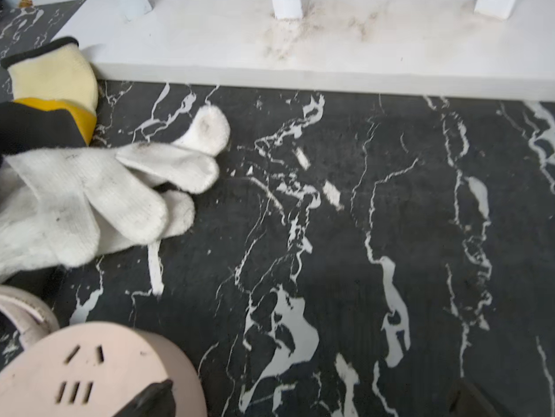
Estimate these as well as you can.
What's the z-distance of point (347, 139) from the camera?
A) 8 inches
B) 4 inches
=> A) 8 inches
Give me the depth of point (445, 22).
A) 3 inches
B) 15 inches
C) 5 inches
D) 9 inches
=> D) 9 inches
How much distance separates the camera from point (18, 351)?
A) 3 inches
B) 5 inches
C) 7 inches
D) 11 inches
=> C) 7 inches
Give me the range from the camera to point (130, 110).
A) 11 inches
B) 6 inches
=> A) 11 inches
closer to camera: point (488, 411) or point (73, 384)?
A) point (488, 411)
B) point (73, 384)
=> A) point (488, 411)
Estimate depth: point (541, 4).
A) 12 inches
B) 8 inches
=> B) 8 inches
